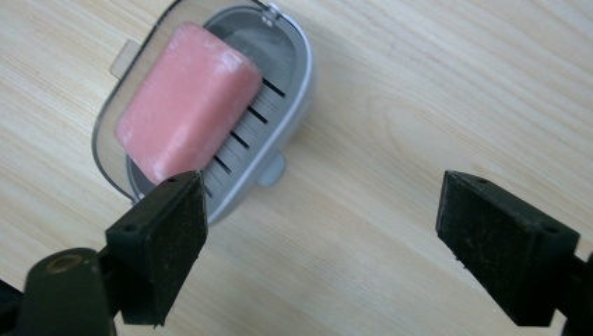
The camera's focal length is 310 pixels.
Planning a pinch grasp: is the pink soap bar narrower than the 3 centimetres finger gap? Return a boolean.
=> false
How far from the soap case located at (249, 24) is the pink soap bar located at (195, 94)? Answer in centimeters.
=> 5.8 centimetres
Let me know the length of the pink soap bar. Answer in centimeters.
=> 8.8 centimetres
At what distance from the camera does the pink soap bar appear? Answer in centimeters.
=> 16.6 centimetres
